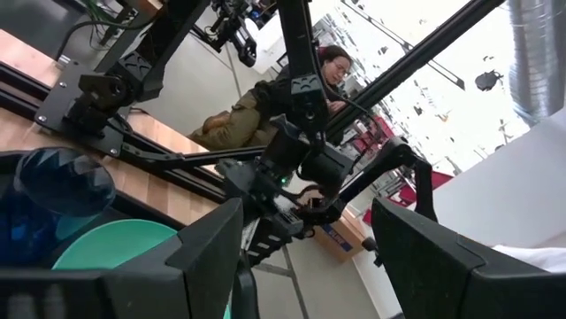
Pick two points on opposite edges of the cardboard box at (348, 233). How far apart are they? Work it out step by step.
True span: about 50.7 cm
Edge pixels: (324, 247), (362, 226)
Span in pixels = sqrt((362 - 324)^2 + (247 - 226)^2) = 43 px
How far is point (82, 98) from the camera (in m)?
0.46
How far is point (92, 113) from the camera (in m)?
0.46
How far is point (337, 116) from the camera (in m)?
0.61
